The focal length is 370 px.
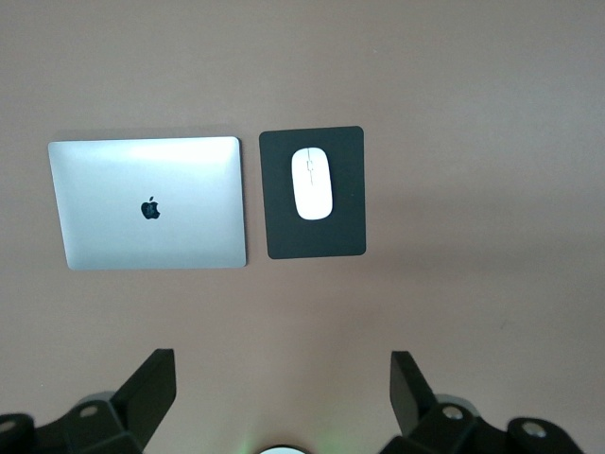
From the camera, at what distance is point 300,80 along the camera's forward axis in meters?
0.56

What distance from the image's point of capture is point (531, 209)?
599mm

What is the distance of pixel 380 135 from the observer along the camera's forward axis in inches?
22.62

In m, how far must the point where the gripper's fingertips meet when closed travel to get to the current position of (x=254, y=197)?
0.45

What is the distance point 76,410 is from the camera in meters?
0.10

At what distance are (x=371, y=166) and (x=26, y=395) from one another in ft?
2.43

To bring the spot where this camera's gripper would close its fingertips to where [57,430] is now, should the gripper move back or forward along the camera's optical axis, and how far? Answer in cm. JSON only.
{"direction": "back", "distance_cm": 6.3}

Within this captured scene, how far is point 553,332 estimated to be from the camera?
64.4 centimetres

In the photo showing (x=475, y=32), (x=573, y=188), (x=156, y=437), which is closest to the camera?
(x=475, y=32)

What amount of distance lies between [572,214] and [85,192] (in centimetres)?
79.7

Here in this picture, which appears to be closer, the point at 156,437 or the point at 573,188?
the point at 573,188

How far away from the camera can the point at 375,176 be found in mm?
588

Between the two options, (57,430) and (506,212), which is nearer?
(57,430)

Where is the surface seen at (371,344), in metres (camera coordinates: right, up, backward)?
(0.118, -0.201, -0.648)

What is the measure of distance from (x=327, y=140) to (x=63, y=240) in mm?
466

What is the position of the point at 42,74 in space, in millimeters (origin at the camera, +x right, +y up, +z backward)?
(-402, 240, -555)

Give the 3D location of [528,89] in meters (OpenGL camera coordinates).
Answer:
(0.344, 0.218, -0.560)

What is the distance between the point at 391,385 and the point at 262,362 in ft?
1.79

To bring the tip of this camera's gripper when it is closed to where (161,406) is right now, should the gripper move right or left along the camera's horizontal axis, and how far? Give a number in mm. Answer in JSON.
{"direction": "left", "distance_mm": 44}

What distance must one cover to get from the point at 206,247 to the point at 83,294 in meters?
0.24

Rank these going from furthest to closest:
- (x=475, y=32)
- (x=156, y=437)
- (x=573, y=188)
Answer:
(x=156, y=437) > (x=573, y=188) > (x=475, y=32)

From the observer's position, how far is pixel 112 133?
1.879 ft

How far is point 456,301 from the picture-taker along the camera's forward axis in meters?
0.63

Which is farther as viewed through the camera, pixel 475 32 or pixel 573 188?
pixel 573 188

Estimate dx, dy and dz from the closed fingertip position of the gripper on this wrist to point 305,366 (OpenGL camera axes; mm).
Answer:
(11, -181, -492)

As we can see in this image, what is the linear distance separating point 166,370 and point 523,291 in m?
0.65

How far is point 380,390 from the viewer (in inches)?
26.25
